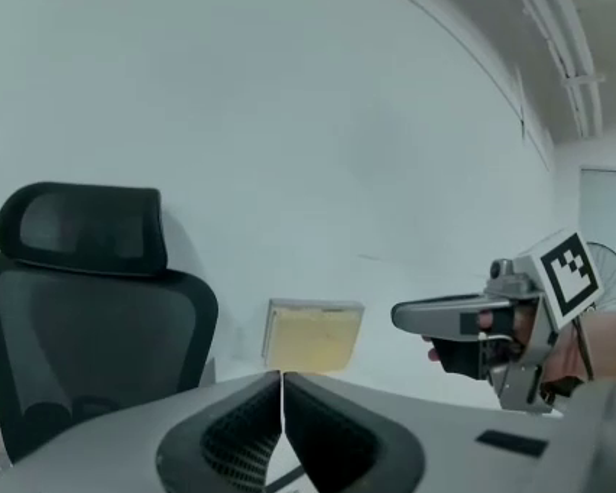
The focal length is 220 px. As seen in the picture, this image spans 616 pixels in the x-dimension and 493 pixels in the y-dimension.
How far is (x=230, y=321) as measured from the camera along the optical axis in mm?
505

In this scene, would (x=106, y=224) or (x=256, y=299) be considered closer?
(x=106, y=224)

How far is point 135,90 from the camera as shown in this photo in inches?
13.51

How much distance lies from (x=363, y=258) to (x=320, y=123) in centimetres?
38.6

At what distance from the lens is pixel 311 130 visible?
1.718ft

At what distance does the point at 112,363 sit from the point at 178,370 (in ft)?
0.437

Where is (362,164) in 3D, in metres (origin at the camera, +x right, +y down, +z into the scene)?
(0.153, -0.230, 0.594)

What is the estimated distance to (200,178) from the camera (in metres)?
0.437

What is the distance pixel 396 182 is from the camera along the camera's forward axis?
653 mm

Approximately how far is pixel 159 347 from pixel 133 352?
53mm

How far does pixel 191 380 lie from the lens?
1.102 feet

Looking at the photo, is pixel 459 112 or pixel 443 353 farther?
pixel 459 112

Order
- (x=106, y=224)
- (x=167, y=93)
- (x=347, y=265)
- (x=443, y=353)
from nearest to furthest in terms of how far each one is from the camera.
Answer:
(x=443, y=353), (x=106, y=224), (x=167, y=93), (x=347, y=265)

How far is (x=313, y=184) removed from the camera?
1.785 feet

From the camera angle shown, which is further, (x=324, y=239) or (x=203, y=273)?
(x=324, y=239)

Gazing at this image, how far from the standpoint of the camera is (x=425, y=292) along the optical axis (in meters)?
0.770

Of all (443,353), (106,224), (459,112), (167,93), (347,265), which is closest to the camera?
(443,353)

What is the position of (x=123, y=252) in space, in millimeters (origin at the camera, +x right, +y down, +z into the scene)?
(-321, 6, 305)

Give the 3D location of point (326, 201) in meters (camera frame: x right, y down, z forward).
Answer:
(0.048, -0.116, 0.565)

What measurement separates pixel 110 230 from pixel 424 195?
86.4cm

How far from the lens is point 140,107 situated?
357 millimetres

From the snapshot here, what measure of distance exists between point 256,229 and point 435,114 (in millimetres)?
767

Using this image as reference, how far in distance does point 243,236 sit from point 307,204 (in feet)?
0.579
